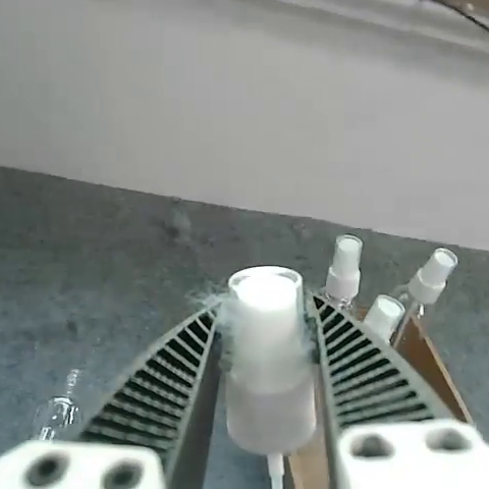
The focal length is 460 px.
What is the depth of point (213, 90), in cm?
45.5
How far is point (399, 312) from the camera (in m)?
0.271
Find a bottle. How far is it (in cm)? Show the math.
Location: (342, 279)
Edge pixels: (329, 268), (360, 276)
Apparent size = sqrt((360 - 329)**2 + (276 - 268)**2) = 32 px
Physical size ~ 2.2 cm
Depth = focal length * physical size / apparent size = 460 * 2.2 / 32 = 31.6 cm
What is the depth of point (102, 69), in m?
0.440
